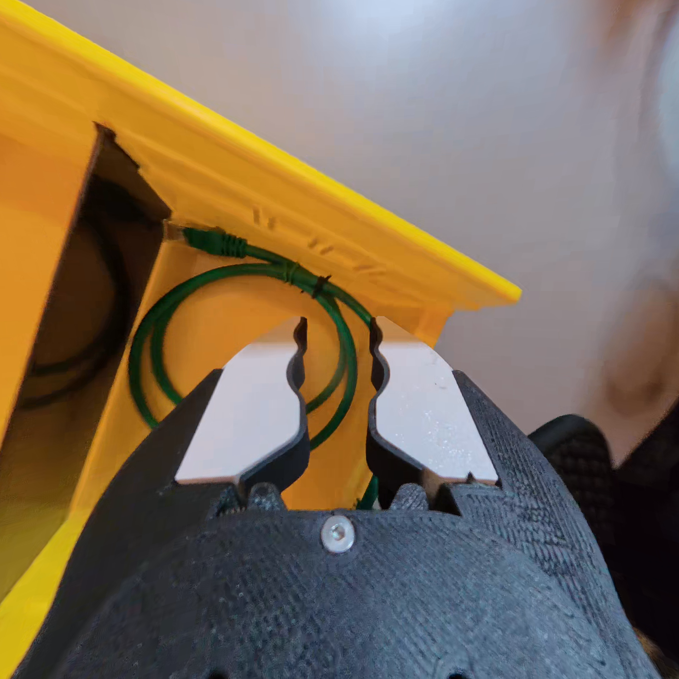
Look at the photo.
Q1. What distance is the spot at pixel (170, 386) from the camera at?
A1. 16.6 centimeters

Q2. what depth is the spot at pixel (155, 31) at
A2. 13.8 centimeters

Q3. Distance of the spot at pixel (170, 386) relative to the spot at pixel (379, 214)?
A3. 15.3 centimeters

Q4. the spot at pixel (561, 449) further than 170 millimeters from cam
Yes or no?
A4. yes

